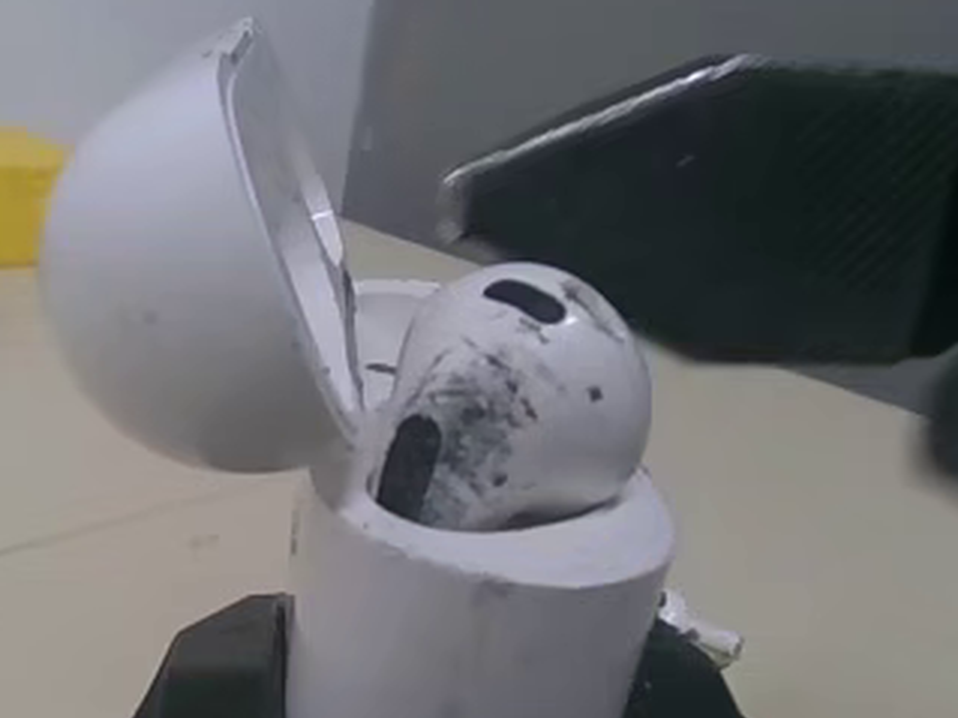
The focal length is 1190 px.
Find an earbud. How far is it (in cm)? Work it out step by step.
Position in the image: (512, 428)
Endpoints: (510, 265), (510, 527)
Size in pixels = 527 - 265 = 262 px
Physical size ≈ 1.5 cm
Distance = focal length × physical size / size in pixels = 1190 × 1.5 / 262 = 6.8 cm
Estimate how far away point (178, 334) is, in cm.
6.0
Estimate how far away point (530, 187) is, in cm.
9.7
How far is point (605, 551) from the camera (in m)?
0.06
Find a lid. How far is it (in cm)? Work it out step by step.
Position in the image: (199, 295)
Endpoints: (127, 100), (272, 469)
Size in pixels = √((272 - 127)² + (469 - 100)²) = 396 px
Physical size ≈ 2.1 cm
Distance = focal length × physical size / size in pixels = 1190 × 2.1 / 396 = 6.3 cm
